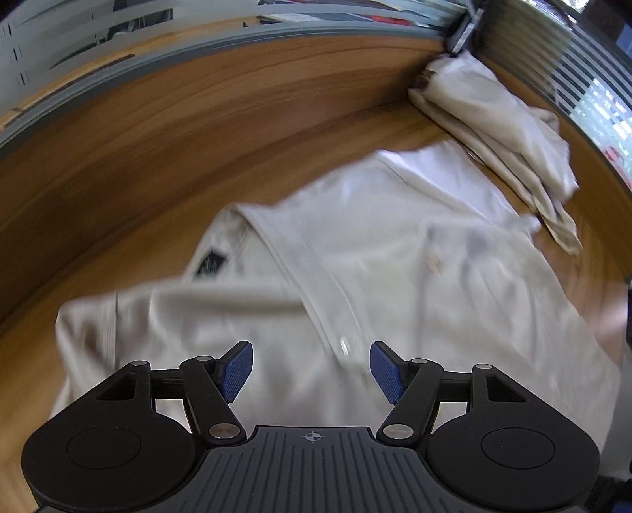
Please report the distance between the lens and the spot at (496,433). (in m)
The estimated depth of the spot at (496,433) from the camera is 0.052 m.

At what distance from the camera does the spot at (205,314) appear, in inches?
Looking through the camera, the spot at (205,314) is about 8.5 in away.

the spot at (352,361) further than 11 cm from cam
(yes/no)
yes

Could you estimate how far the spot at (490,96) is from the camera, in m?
In this image, the depth of the spot at (490,96) is roughly 0.356 m.

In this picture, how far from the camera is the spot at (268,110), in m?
The spot at (268,110) lies at roughly 0.256 m from the camera.

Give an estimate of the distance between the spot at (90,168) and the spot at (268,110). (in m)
The estimated distance from the spot at (268,110) to the spot at (90,168) is 0.173 m.

